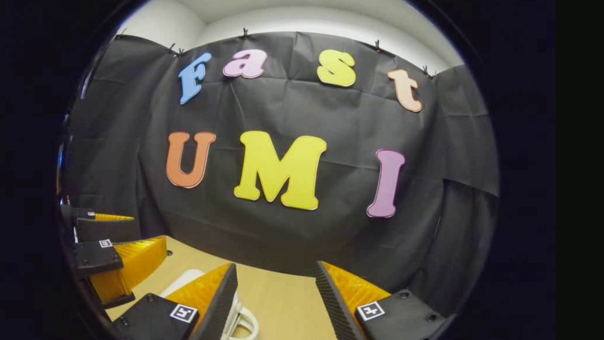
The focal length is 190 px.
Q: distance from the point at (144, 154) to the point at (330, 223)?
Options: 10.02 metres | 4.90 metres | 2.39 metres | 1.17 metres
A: 1.17 metres
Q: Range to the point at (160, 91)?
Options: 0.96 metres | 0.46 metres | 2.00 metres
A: 0.96 metres
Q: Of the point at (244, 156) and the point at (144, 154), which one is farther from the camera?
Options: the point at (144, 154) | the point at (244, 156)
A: the point at (144, 154)
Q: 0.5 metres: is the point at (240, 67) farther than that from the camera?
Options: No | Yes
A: Yes
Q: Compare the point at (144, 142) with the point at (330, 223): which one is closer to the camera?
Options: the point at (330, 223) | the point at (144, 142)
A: the point at (330, 223)
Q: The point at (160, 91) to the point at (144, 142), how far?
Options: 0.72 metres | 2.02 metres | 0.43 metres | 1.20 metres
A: 0.43 metres
